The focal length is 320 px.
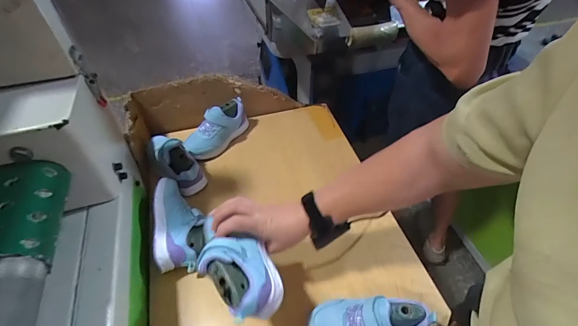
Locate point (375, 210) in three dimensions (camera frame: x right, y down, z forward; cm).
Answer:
(13.0, 7.1, 47.8)

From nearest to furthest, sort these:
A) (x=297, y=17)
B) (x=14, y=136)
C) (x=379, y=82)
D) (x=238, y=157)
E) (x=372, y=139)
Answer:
(x=14, y=136) → (x=238, y=157) → (x=297, y=17) → (x=379, y=82) → (x=372, y=139)

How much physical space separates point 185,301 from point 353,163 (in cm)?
46.0

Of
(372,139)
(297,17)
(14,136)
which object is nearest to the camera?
(14,136)

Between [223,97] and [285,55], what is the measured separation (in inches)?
13.28

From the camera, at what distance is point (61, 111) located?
422 millimetres

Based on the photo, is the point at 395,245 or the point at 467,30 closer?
the point at 467,30

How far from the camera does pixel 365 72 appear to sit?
1.240 metres

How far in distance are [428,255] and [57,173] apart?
1430 mm

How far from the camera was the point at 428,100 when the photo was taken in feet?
2.686

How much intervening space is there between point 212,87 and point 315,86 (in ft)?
1.801

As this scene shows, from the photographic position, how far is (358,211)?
480 mm

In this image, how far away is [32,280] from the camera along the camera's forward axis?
34.6cm

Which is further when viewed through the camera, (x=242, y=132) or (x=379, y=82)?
(x=379, y=82)

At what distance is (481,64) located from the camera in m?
0.533

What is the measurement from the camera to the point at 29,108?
428 mm

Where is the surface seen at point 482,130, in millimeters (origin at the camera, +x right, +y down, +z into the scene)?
(199, -34, 321)

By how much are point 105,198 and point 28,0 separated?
0.285 metres

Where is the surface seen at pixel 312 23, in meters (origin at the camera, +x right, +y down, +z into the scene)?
(0.066, -0.388, 0.871)

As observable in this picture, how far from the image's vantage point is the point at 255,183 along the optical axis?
0.738 metres

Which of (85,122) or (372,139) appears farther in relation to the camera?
(372,139)

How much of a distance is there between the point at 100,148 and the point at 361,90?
1033mm

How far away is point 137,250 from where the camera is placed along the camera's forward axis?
550mm
